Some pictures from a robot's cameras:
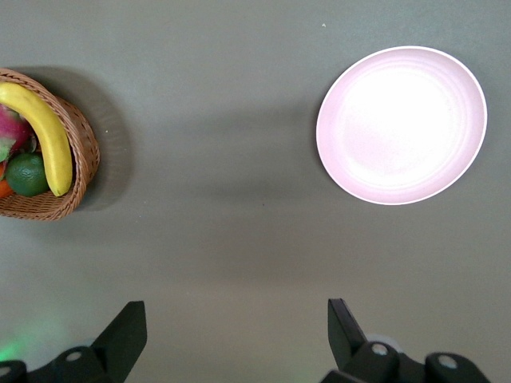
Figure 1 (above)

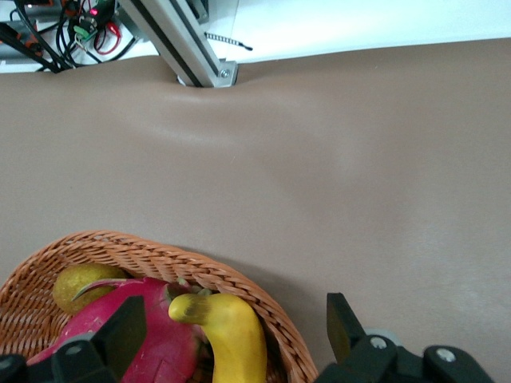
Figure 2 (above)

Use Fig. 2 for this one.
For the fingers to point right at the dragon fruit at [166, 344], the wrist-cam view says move down.
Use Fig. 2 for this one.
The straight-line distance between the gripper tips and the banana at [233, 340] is 7.9 centimetres.
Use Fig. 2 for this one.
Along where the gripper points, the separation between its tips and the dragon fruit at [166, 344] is 5.7 centimetres.
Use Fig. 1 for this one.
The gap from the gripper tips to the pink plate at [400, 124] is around 33.8 centimetres.
